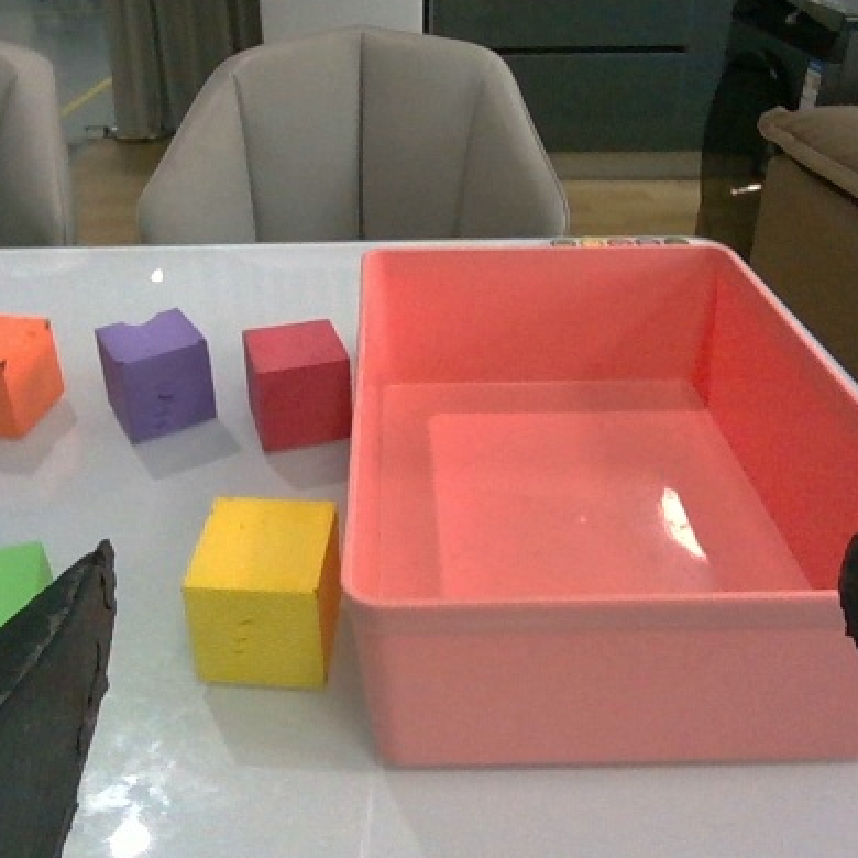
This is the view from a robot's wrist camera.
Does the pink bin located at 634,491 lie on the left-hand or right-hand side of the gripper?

right

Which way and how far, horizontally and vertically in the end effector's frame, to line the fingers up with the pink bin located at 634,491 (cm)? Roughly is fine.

right 15 / down 25

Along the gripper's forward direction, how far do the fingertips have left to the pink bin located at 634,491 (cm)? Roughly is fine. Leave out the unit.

34

